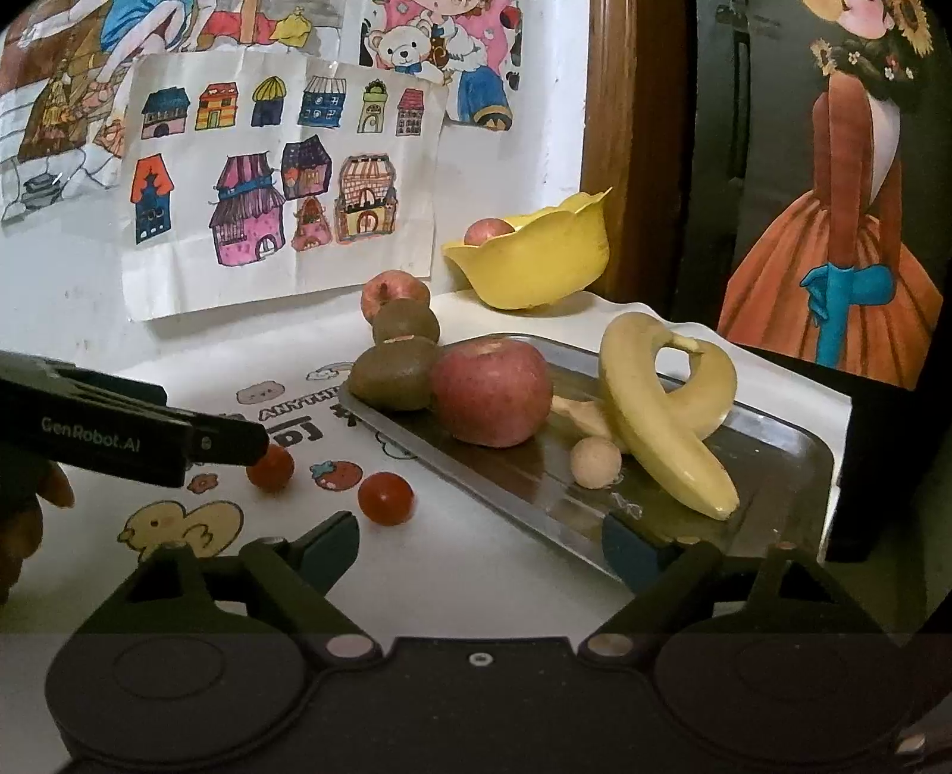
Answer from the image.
### Which has the larger depth value, the metal tray at x=778, y=466 or the yellow bowl at x=557, y=251?
[A] the metal tray
[B] the yellow bowl
[B]

### how wide the red apple at x=491, y=385 is?
[A] 2.6 inches
[B] 4.8 inches
[A]

### Depth of the red apple at x=491, y=385 from the viewer?
[A] 9.2 inches
[B] 5.9 inches
[A]

